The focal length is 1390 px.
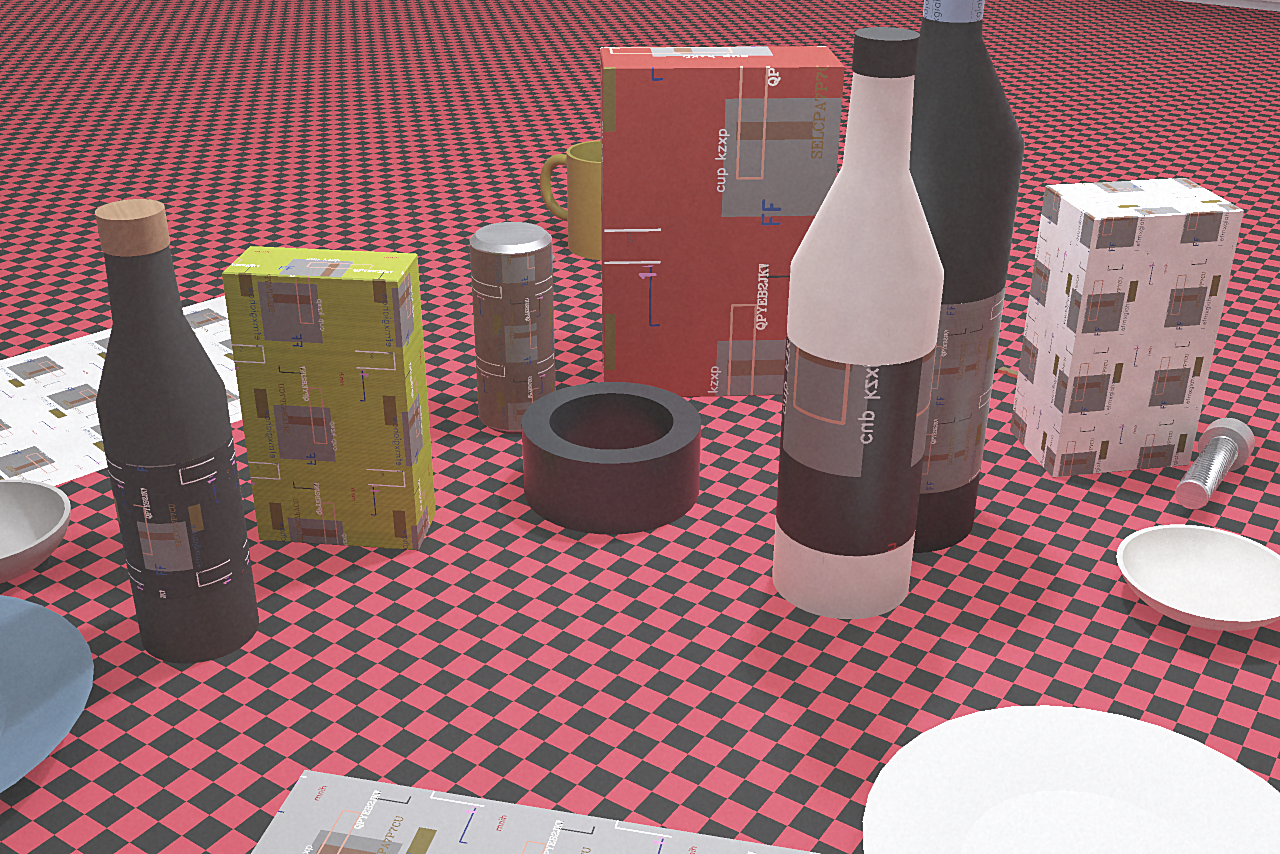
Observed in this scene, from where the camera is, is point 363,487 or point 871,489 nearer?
point 871,489

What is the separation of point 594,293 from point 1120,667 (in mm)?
582

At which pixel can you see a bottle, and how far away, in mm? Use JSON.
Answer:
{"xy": [859, 358], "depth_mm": 675}

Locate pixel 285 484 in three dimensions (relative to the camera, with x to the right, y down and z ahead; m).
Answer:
(-0.202, 0.033, 0.791)

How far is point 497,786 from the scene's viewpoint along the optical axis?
0.63 m

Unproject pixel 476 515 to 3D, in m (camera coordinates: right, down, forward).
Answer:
(-0.099, 0.054, 0.838)

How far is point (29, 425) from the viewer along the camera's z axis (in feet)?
3.08

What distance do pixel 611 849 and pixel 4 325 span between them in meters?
0.76

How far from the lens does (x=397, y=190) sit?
1.40 metres

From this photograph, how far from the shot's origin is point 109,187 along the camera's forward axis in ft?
4.62

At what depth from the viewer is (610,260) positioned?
3.063 ft

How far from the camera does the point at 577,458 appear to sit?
80.3 cm

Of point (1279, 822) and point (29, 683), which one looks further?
point (29, 683)

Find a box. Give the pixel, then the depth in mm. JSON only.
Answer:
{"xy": [1122, 323], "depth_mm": 840}

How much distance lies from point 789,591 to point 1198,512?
27.8 cm

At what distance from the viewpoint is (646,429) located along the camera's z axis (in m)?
0.88

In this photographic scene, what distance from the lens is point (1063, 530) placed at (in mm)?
827

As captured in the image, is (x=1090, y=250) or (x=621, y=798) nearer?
(x=621, y=798)

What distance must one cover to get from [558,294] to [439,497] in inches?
13.43
